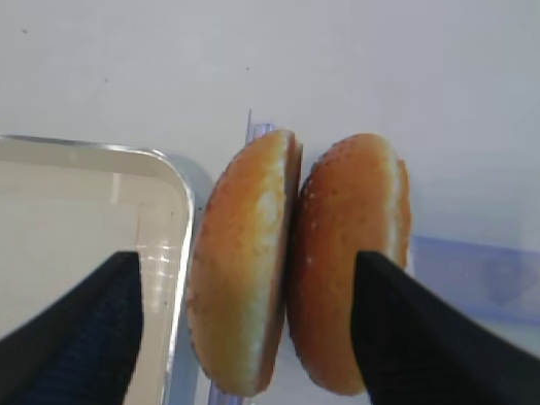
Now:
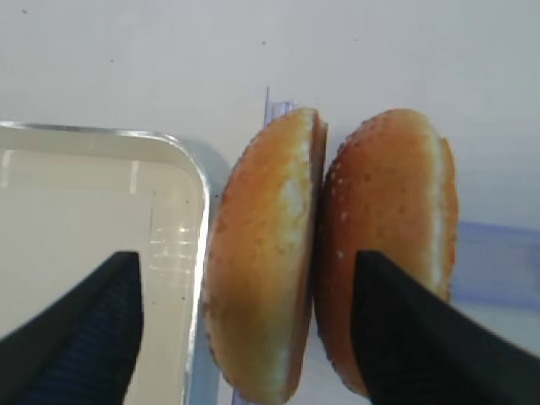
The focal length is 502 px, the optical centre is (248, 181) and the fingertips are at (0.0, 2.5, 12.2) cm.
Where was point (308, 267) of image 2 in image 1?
[281, 269]
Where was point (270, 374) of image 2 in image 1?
[244, 363]
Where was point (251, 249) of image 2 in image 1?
[231, 251]
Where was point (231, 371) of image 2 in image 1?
[209, 363]
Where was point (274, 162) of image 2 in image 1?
[254, 176]
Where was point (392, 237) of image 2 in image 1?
[354, 244]
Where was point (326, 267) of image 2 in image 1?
[297, 272]
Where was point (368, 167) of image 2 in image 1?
[335, 183]
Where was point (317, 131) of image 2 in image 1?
[293, 151]
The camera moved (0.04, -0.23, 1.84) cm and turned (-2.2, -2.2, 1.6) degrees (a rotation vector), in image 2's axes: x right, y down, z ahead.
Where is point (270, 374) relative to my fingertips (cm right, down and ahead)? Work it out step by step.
In image 1: (244, 363)
Lens distortion: small
Corrected for the turn = (244, 363) rotated by (2.2, 2.2, -1.6) degrees = (268, 341)
Shift in y = 341 - 374 = -33 px
Pixels from centre = 341 - 181 = 160 px
Depth = (focal length × move down - pixels from centre × move ahead) / shift = (502 × (-0.23) - 160 × 1.84) / (-33) = (-115.46 - 294.4) / (-33) = -409.86 / (-33) = 12.4 cm
Right of the camera = (x - centre x) × depth / focal length = (270 - 248) × 12.4 / 502 = 0.5 cm
Down from the camera = (y - centre y) × depth / focal length = (374 - 181) × 12.4 / 502 = 4.8 cm
Offset = (right, down, depth) - fingertips = (0.5, 4.8, 12.4) - (0.0, 2.5, 12.2) = (0.5, 2.3, 0.2) cm
Is that point where the fingertips would close? no
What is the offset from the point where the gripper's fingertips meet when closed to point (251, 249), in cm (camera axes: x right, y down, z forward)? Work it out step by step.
In image 1: (231, 251)
Lens distortion: small
Corrected for the turn = (231, 251) rotated by (2.2, 2.2, -1.6) degrees = (252, 232)
Shift in y = 232 - 249 = -17 px
Pixels from centre = 232 - 181 = 51 px
Depth = (focal length × move down - pixels from centre × move ahead) / shift = (502 × (-0.23) - 51 × 1.84) / (-17) = (-115.46 - 93.84) / (-17) = -209.3 / (-17) = 12.3 cm
Right of the camera = (x - centre x) × depth / focal length = (251 - 248) × 12.3 / 502 = 0.1 cm
Down from the camera = (y - centre y) × depth / focal length = (249 - 181) × 12.3 / 502 = 1.7 cm
Offset = (right, down, depth) - fingertips = (0.1, 1.7, 12.3) - (0.0, 2.5, 12.2) = (0.1, -0.8, 0.1) cm
Is that point where the fingertips would close? yes
